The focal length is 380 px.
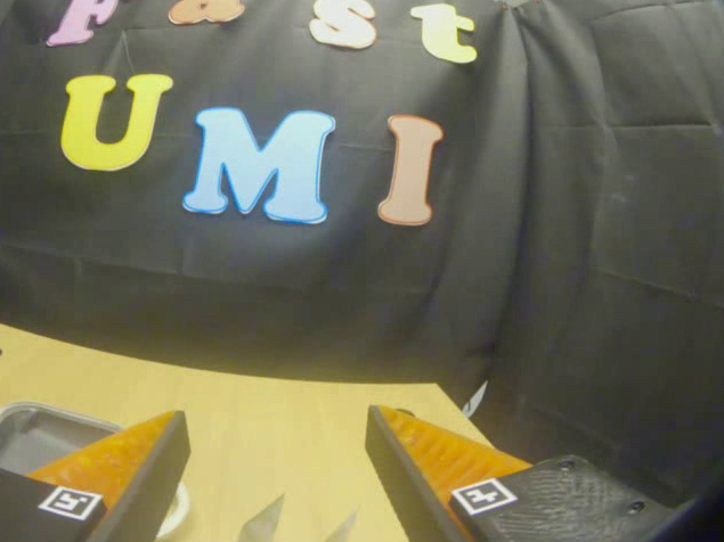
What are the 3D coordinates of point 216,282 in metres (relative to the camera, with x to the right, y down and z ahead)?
(-0.359, 0.037, 0.853)

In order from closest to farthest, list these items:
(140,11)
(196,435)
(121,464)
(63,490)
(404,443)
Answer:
(63,490), (121,464), (404,443), (196,435), (140,11)

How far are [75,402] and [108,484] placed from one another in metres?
0.577

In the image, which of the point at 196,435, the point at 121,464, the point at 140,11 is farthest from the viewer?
the point at 140,11

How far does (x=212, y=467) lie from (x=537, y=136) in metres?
1.173

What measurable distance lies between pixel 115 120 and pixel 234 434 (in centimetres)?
89.8

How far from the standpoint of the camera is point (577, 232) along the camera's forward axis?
803 mm

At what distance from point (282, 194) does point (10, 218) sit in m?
0.794

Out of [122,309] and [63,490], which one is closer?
[63,490]

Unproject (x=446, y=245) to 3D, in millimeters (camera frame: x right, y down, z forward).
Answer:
(233, -75, 978)

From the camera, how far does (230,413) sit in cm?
57.4

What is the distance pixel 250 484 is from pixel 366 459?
0.650 feet

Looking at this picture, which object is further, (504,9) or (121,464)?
(504,9)

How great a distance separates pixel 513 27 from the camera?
36.23 inches

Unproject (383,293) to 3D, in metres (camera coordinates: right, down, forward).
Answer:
(0.058, 0.066, 0.957)

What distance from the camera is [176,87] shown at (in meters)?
0.754

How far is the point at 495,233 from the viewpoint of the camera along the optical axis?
98.1 centimetres

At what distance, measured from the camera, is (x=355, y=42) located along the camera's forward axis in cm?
84.9

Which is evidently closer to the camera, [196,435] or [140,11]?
[196,435]

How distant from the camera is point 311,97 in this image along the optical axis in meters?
0.847

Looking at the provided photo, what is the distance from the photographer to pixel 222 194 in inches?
32.66

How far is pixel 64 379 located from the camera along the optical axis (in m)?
0.482

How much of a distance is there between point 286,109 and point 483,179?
0.574 metres
